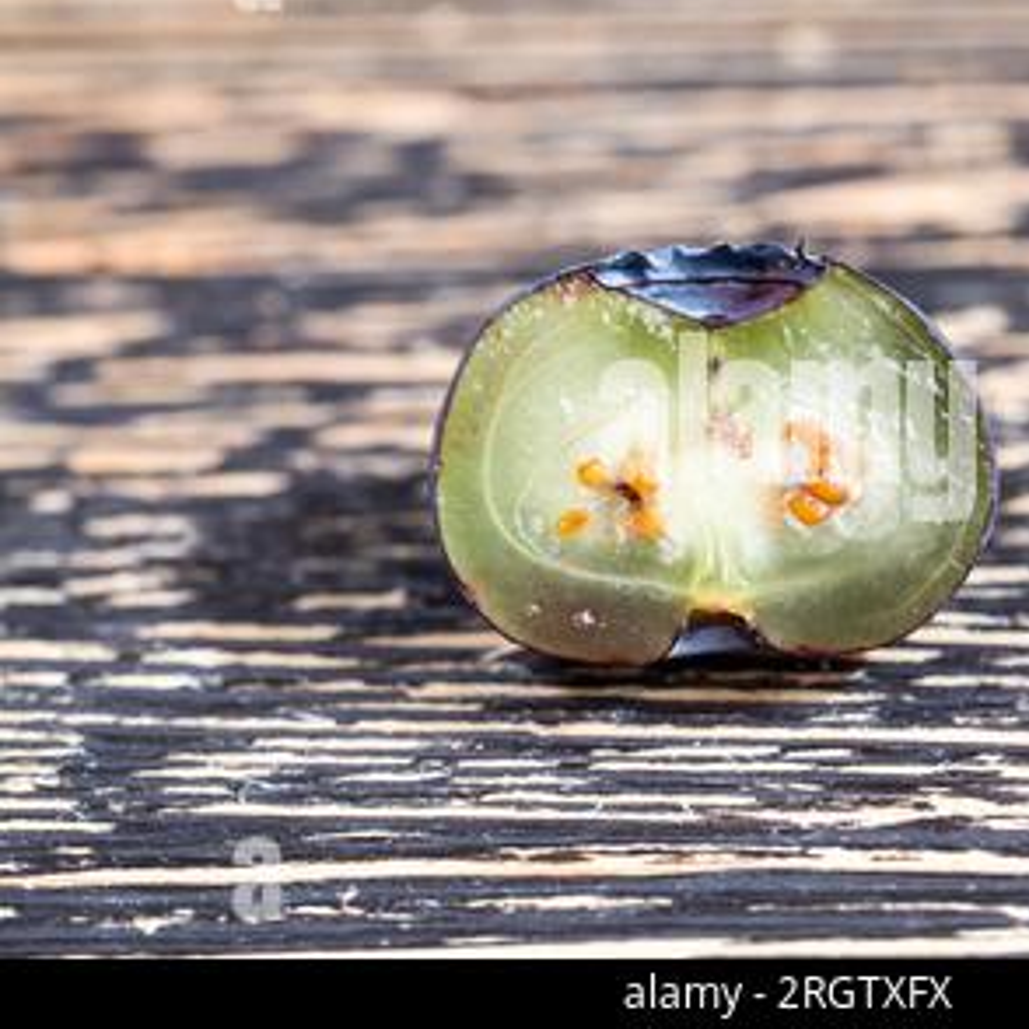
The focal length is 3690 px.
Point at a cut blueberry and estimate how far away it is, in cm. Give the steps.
Location: (708, 456)
Endpoints: (435, 463), (988, 456)
Size in the image = sqrt((988 - 435)^2 + (463 - 456)^2) = 553 px
True size ≈ 1.5 cm
Distance = focal length * true size / size in the image = 3690 * 1.5 / 553 = 10.0 cm
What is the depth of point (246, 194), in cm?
12.5
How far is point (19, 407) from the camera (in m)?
0.114
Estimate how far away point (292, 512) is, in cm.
10.9
